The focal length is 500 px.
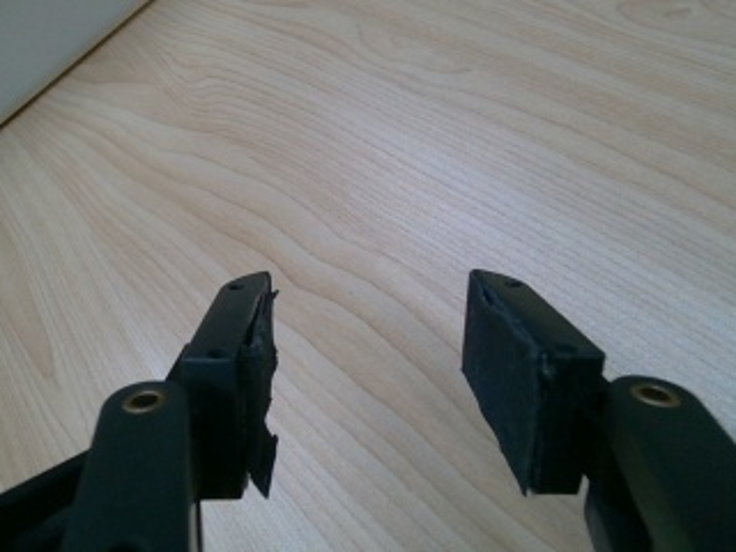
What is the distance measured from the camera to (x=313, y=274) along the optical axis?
205 millimetres

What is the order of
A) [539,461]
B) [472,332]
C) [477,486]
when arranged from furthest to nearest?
[477,486]
[472,332]
[539,461]

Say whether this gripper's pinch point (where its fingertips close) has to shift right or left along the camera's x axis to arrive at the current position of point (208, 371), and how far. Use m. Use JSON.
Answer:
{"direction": "left", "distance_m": 0.022}

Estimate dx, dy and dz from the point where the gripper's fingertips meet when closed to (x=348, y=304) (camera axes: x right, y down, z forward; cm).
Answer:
(-0.8, 0.5, 8.1)

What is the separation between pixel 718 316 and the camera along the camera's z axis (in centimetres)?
16.1

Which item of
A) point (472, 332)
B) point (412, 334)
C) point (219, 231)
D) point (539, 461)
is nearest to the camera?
point (539, 461)

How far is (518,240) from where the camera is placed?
18.9 centimetres

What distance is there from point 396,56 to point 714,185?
14.9 cm

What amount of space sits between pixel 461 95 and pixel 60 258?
0.710 ft

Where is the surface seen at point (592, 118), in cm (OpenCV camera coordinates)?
(8.9, -6.3, 20.6)

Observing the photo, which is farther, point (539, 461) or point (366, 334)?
point (366, 334)

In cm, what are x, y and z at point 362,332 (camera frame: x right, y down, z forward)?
(-0.3, 2.1, 18.7)

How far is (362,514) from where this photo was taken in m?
0.158

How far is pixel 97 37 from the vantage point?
334 millimetres

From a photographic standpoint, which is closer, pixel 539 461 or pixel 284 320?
pixel 539 461

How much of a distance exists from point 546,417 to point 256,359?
0.144 ft

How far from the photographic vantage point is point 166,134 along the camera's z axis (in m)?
0.273

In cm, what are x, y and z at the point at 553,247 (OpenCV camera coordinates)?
(6.6, -1.0, 18.5)

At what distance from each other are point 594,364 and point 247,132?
0.224 meters

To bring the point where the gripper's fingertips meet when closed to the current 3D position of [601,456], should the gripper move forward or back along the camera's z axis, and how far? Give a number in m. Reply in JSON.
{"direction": "back", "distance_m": 0.042}

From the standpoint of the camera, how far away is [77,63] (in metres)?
0.338

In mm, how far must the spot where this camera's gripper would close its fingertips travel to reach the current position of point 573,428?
51

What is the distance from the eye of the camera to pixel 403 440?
0.165m

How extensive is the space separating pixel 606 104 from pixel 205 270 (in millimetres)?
181

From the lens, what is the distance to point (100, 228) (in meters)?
0.252

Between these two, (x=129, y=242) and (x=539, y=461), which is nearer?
(x=539, y=461)

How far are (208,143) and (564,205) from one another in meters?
0.178
